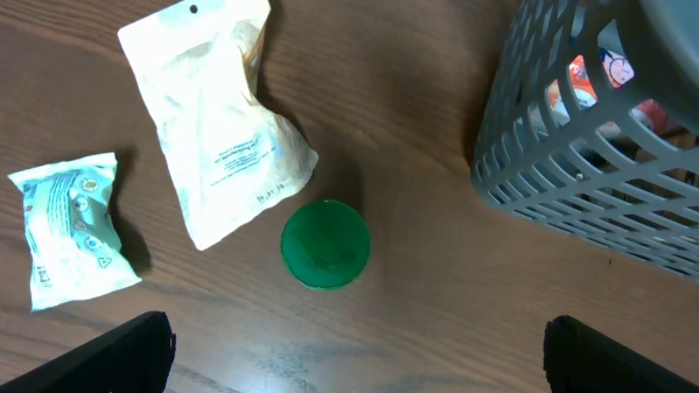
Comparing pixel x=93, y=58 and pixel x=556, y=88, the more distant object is pixel x=93, y=58.
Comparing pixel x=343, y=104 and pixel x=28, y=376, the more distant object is pixel x=343, y=104.
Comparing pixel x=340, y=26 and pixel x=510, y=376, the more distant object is pixel x=340, y=26.
